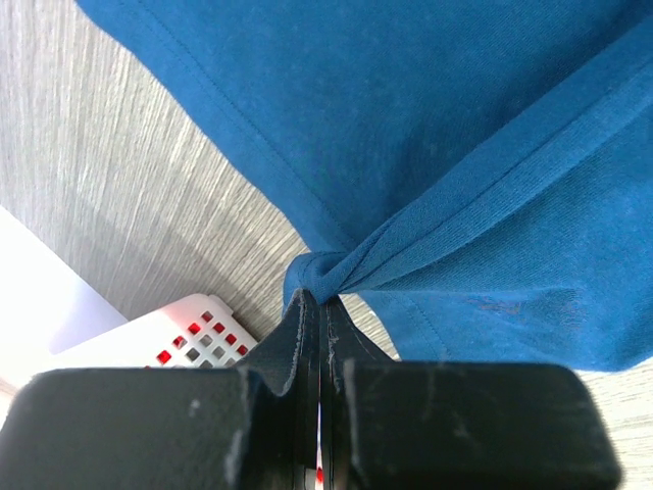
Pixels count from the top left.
Report the depth difference of point (219,297) with respect to point (378,66). In metres, please. Tell me briefly.
Answer: Point (219,297) is 0.137 m farther back.
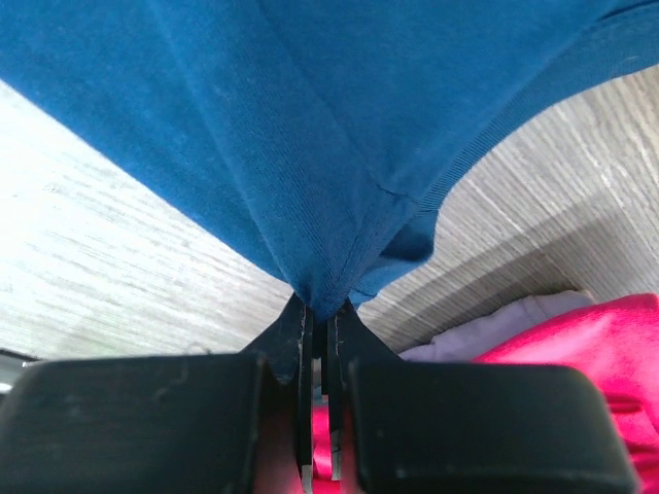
Report the depth difference of point (506,240) with respect to point (560,463). In metres, please. Tell me briefly.
Answer: Point (506,240) is 0.146 m farther back.
